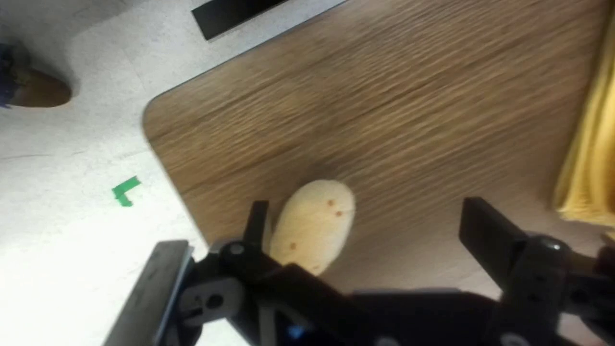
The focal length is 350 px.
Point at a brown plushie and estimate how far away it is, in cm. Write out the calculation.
Position in the image: (314, 221)
Edges: (281, 211), (347, 237)
Size in the image = √((347 - 281)² + (237 - 211)²) = 71 px
True size ≈ 4.3 cm
Distance from the camera = focal length × true size / size in the image = 350 × 4.3 / 71 = 21.2 cm
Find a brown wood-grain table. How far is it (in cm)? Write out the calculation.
Position in the image: (384, 105)
Edges: (151, 148), (567, 148)
Size in the image = 567 - 151 = 416 px
True size ≈ 25.4 cm
Distance from the camera = focal length × true size / size in the image = 350 × 25.4 / 416 = 21.4 cm
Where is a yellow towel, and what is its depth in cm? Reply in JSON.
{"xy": [588, 168], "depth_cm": 21.3}
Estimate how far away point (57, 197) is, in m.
0.879
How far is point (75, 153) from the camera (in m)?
0.864
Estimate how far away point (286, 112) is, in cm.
20.2
